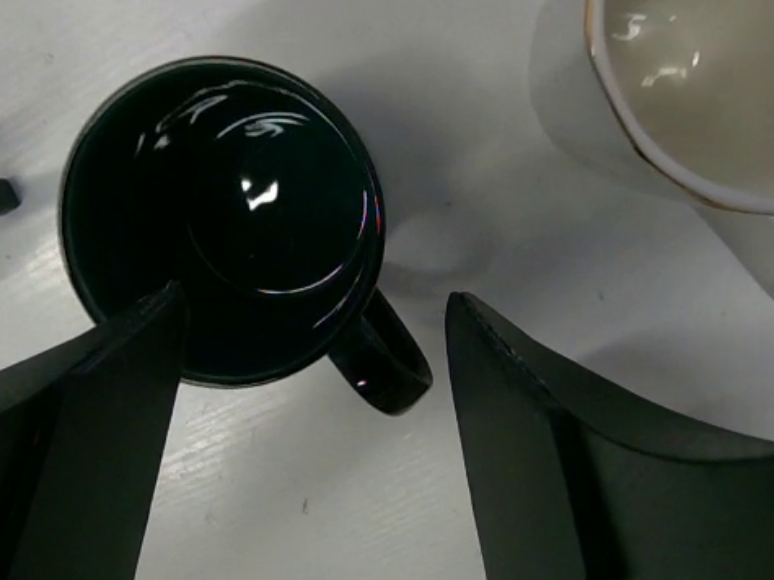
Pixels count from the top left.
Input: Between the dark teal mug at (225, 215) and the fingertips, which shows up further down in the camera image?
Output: the fingertips
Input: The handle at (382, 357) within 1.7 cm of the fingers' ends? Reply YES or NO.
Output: NO
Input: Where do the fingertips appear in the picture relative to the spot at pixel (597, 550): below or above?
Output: above
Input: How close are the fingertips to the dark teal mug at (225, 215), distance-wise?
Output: 3.9 in
